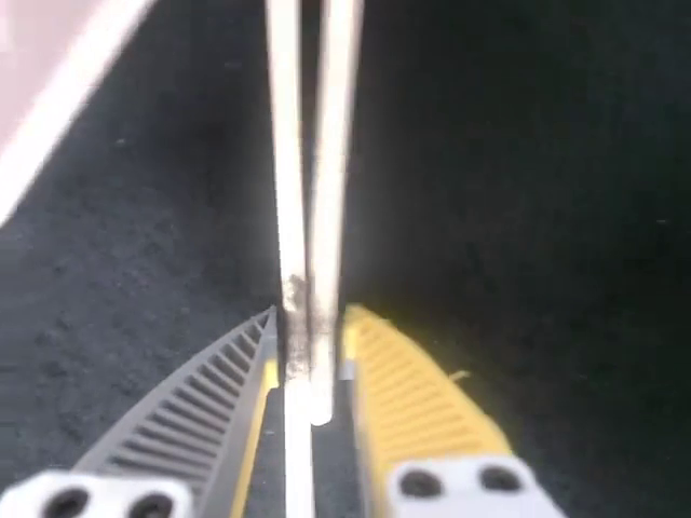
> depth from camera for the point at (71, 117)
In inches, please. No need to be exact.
4 in.
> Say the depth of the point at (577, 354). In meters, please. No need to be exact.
0.12 m.
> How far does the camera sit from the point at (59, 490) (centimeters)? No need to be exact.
7 cm.
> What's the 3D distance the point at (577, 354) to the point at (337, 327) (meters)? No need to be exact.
0.06 m.
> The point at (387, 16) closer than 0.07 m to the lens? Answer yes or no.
No.
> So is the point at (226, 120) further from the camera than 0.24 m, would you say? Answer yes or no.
No.
